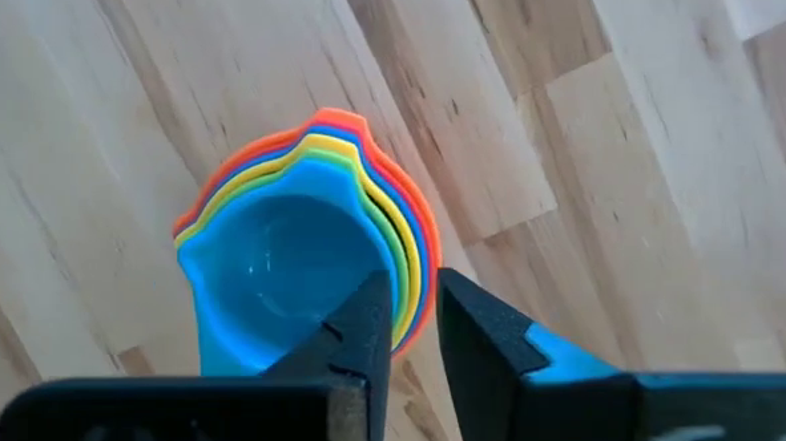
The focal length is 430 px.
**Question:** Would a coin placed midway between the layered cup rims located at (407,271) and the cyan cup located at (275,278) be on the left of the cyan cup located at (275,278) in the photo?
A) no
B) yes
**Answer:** A) no

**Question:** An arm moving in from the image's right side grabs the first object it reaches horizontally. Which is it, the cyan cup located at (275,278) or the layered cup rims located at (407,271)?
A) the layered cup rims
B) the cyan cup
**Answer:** A) the layered cup rims

